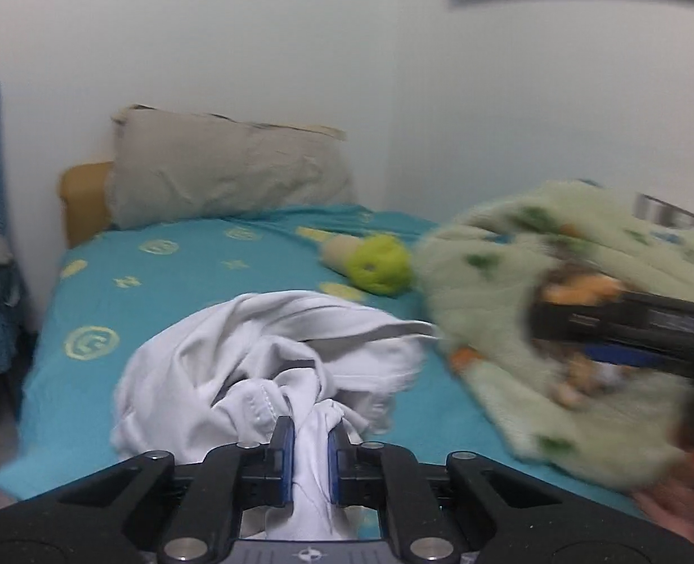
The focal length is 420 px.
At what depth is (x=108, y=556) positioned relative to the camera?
0.046 metres

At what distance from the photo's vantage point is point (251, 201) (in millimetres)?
1054

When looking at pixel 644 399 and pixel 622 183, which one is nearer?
pixel 644 399

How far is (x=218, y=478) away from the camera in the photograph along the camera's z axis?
3.09 inches

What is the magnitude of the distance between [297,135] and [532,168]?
0.658 meters

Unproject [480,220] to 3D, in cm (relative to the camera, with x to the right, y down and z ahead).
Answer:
(20.3, -9.6, 61.4)

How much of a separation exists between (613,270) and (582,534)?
463mm

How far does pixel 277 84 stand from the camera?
121.4cm

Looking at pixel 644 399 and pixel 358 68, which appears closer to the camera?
pixel 644 399

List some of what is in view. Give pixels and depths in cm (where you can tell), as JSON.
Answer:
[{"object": "white garment", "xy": [262, 362]}, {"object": "green plush toy", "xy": [377, 270], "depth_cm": 70.9}, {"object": "green lion blanket", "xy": [559, 373], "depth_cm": 41.1}, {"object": "grey pillow", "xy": [228, 176], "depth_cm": 102.1}, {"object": "teal sheet", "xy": [126, 294], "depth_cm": 60.9}]

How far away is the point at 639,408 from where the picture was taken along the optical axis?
0.331 m

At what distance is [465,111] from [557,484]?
1.135 meters

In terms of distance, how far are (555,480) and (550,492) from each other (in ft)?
1.021

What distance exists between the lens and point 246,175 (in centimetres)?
103.8

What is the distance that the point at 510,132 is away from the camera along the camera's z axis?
106.0 centimetres

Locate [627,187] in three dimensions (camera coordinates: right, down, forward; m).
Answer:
(0.648, -0.234, 0.792)

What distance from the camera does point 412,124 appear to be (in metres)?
1.396

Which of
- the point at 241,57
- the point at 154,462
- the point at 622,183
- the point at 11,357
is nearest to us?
the point at 154,462
